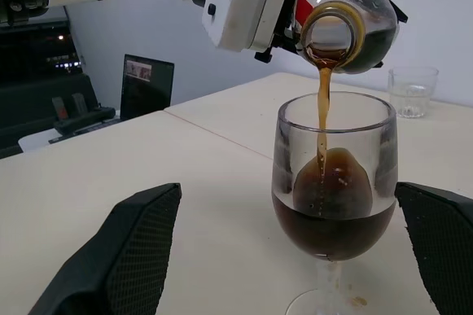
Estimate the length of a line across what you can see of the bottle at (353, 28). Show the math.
Physical size ≈ 5.0 cm
Endpoints: (294, 8), (392, 42)
Size in pixels = √((392 − 294)² + (42 − 8)²) = 104 px
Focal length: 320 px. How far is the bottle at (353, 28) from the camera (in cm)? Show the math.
Distance from the camera = focal length × physical size / size in pixels = 320 × 5.0 / 104 = 15.4 cm
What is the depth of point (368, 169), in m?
0.156
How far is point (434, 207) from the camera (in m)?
0.081
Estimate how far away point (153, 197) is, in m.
0.081
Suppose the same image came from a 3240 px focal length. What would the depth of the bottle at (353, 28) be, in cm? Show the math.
Distance from the camera = focal length × physical size / size in pixels = 3240 × 5.0 / 104 = 155.8 cm
